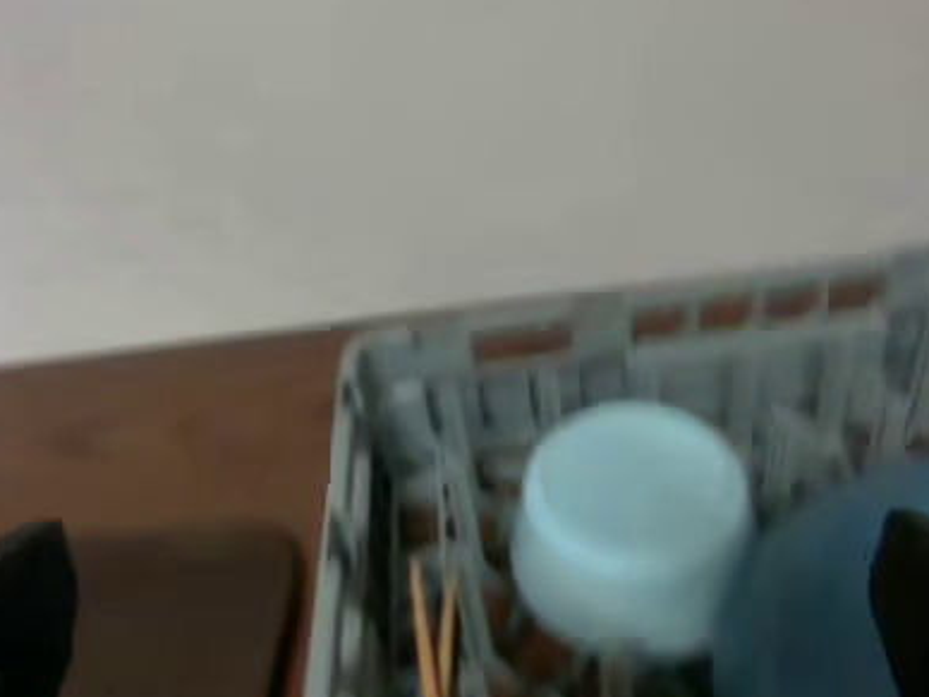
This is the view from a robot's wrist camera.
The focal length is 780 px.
Input: Determine how far the end effector tips are from the wooden chopstick @ (417, 568). Answer in centimeters. Just the number.
Output: 31.9
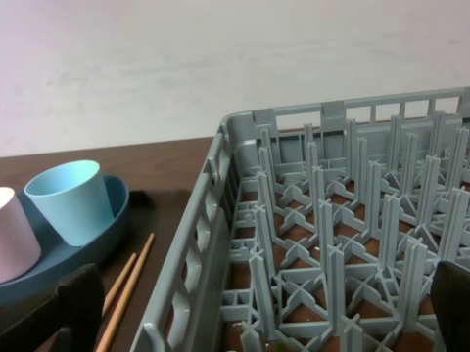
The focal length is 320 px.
Input: Determine how far the end effector tips are from the plate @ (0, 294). Answer in centimeters. Just the number.
Output: 32.6
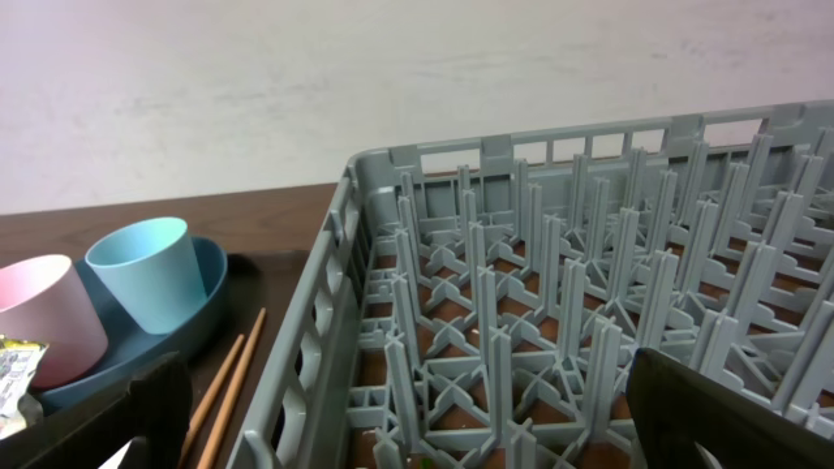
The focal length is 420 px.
Input: Determine how far the end effector tips are from the pink cup. Answer in centimeters. Just the number.
Output: 33.3
